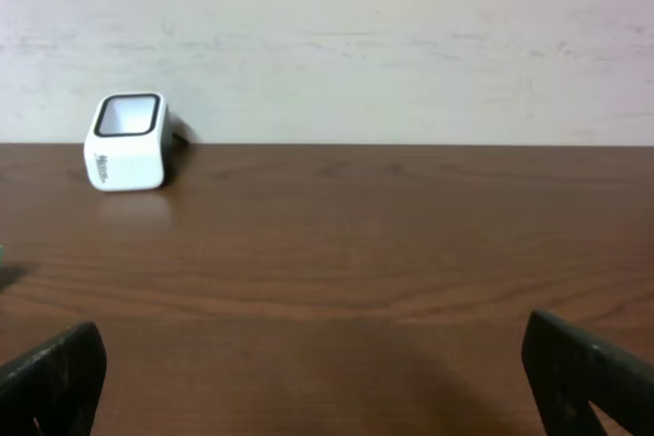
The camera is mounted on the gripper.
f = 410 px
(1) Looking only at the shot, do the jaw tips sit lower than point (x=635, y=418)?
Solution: No.
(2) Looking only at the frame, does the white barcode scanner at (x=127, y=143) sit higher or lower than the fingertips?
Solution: Higher.
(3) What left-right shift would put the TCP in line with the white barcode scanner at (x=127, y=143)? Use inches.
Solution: Left 8.1 in.
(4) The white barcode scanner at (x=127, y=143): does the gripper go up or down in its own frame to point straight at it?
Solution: Down.
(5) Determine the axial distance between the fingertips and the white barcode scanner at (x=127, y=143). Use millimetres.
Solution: About 382 mm.
